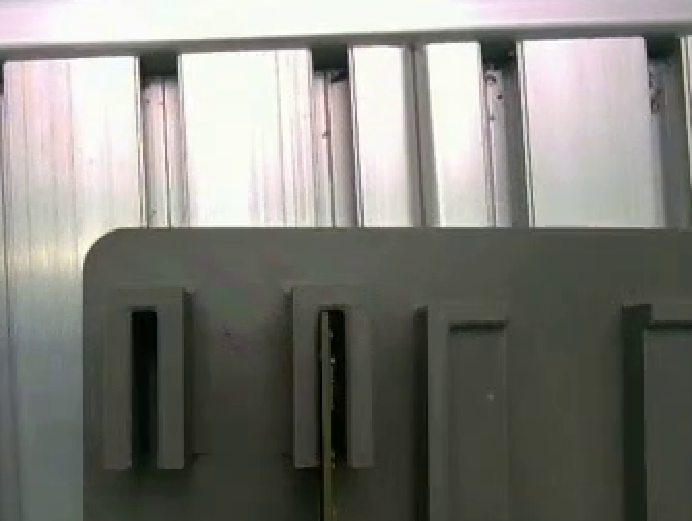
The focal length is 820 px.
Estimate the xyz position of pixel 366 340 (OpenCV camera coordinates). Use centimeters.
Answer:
(0.4, 1.6, 15.8)

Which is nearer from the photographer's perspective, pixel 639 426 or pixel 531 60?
pixel 639 426

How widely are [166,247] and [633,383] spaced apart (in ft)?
0.347

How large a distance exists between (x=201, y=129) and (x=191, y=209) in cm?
1.9

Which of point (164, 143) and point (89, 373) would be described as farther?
point (164, 143)

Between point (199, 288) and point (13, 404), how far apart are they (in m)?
0.051

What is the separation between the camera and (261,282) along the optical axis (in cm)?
17.8

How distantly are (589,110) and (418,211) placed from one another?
4.8 cm

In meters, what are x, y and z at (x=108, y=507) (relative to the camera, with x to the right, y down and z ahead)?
(-0.051, 0.053, 0.169)

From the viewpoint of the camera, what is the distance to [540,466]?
0.180 m

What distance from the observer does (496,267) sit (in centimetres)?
18.3

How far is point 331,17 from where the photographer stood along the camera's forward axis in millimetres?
196

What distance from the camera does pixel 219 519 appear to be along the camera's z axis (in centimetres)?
17.1

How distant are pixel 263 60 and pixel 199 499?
101mm

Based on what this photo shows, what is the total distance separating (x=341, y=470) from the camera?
17.4 cm

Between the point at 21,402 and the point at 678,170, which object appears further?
the point at 678,170

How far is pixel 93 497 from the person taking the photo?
17.0 centimetres

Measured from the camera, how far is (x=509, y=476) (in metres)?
0.174

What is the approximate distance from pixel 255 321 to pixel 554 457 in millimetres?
72

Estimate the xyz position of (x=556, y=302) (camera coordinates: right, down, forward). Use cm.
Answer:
(4.6, 1.0, 18.4)

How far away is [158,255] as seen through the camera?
0.580ft
